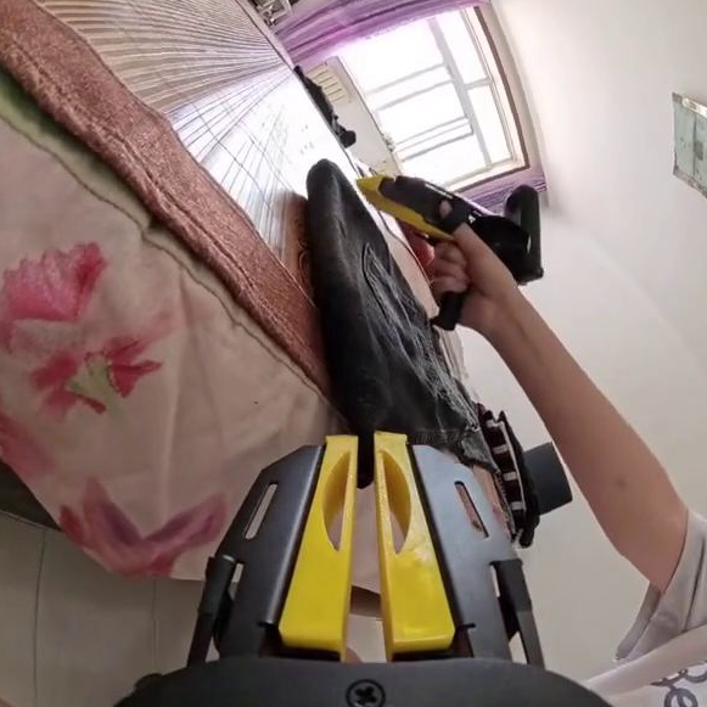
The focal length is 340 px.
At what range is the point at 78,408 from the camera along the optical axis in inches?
6.55

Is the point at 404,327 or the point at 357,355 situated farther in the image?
the point at 404,327

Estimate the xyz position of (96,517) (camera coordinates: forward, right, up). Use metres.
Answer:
(0.182, -0.184, -0.103)

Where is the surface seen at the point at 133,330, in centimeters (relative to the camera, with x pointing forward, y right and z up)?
(16.1, -11.4, 1.7)

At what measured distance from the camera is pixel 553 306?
15.701ft

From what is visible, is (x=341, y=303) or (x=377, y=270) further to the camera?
(x=377, y=270)

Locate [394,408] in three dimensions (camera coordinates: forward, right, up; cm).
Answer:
(31.0, 3.8, -4.9)

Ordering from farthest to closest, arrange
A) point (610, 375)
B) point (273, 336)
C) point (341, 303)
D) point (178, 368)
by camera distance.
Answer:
point (610, 375) > point (341, 303) > point (273, 336) > point (178, 368)

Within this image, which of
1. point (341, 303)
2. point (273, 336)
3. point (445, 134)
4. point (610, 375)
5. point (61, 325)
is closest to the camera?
point (61, 325)

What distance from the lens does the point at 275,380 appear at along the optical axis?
0.24 metres

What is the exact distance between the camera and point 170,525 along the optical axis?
7.83 inches

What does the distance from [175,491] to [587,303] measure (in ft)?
18.75

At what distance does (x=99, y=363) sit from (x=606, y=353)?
17.262 feet

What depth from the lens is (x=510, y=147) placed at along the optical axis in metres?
5.81

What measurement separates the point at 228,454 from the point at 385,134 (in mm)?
6525

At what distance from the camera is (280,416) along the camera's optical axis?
0.24 m

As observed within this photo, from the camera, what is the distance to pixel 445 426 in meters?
0.51

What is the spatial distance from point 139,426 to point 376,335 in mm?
220

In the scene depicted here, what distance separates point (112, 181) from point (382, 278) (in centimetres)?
36.3

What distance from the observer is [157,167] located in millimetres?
173

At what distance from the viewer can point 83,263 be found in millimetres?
142

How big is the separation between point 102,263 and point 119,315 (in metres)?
0.03

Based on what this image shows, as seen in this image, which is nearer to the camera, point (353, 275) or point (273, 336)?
point (273, 336)
